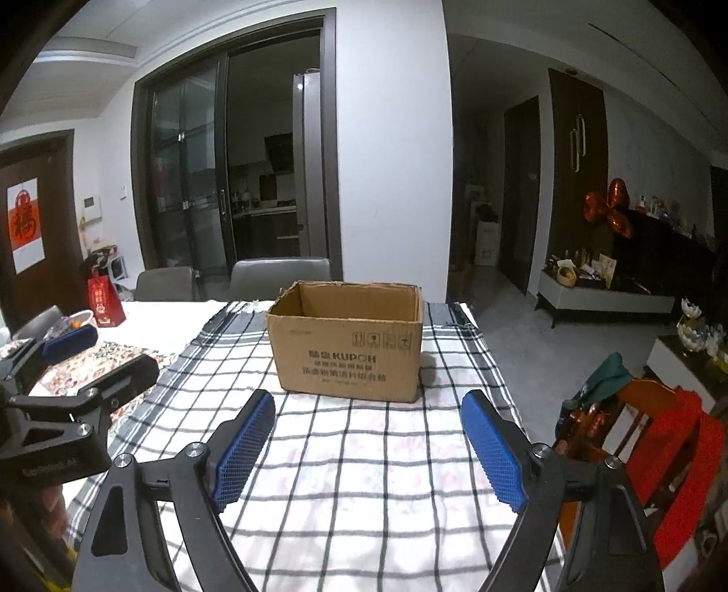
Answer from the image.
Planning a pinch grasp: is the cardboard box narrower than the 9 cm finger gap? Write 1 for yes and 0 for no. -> 0
